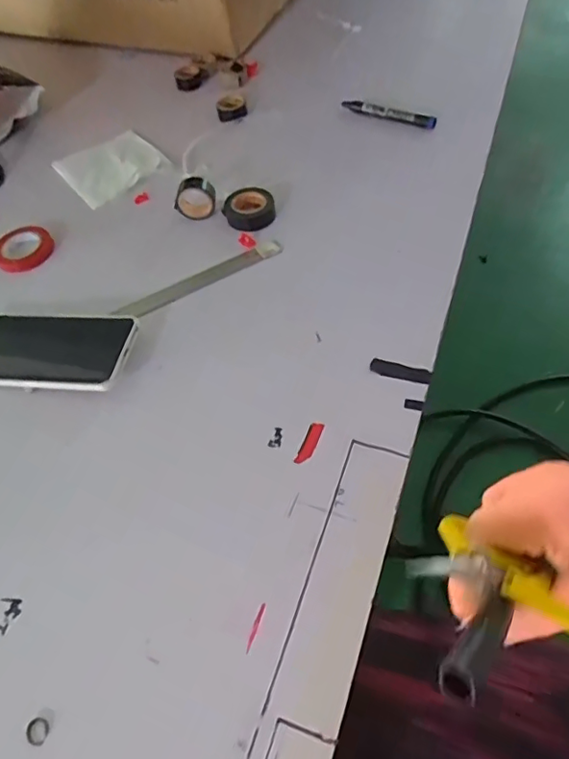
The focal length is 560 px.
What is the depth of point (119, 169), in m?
0.671
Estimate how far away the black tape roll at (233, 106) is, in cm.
72.2
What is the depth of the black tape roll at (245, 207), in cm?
59.3
